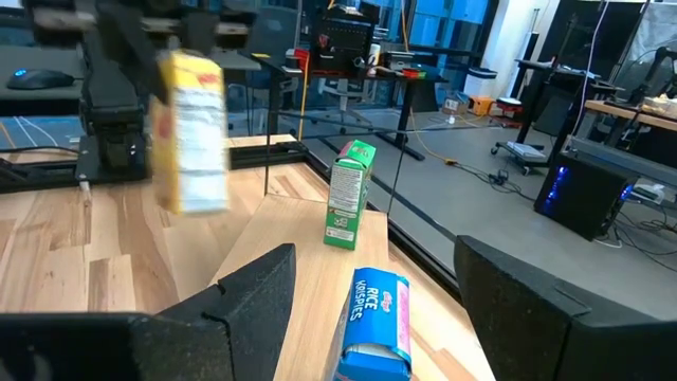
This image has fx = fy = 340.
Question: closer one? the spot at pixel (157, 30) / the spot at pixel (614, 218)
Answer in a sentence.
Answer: Of the two, the spot at pixel (157, 30) and the spot at pixel (614, 218), the one nearest the camera is the spot at pixel (157, 30).

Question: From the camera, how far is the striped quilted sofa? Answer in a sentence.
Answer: This photo doesn't show any striped quilted sofa.

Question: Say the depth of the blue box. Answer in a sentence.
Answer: The distance between the lens and the blue box is 184 mm.

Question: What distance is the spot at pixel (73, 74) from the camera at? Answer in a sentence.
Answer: Seen from the camera, the spot at pixel (73, 74) lies at a depth of 891 mm.

